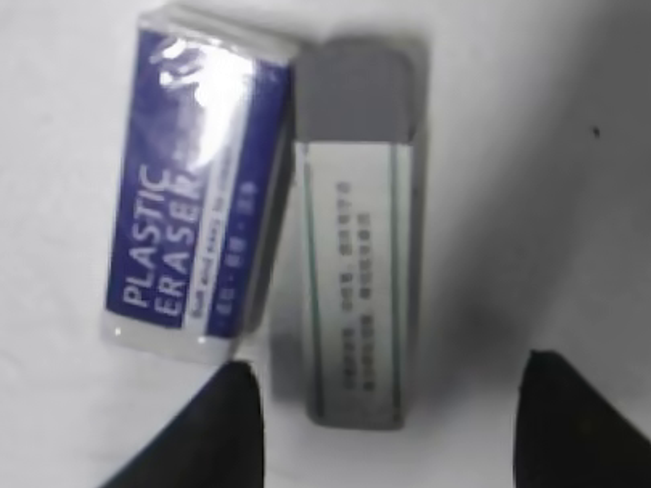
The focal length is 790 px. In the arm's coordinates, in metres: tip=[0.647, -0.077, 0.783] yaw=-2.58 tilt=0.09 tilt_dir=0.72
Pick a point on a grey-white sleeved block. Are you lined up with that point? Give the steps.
Grey-white sleeved block: at (359, 272)
Where the gripper would land: (391, 421)
Gap right in the image ≈ -0.004 m
Gap up in the image ≈ 0.029 m
Image right, in the arm's axes = (cos(yaw), sin(yaw)) = (cos(-2.58), sin(-2.58)) = (-0.846, -0.533)
Image up, in the arm's axes = (-sin(yaw), cos(yaw)) = (0.533, -0.846)
Move = gap right * image right + gap up * image up = -0.004 * (-0.846, -0.533) + 0.029 * (0.533, -0.846) = (0.019, -0.022) m
Goal = tip + move = (0.647, -0.077) + (0.019, -0.022) = (0.666, -0.099) m
Distance to move = sqrt(0.019^2 + (-0.022)^2) = 0.029 m
Lined up (within 0.02 m)? 0.029 >= 0.02, so no
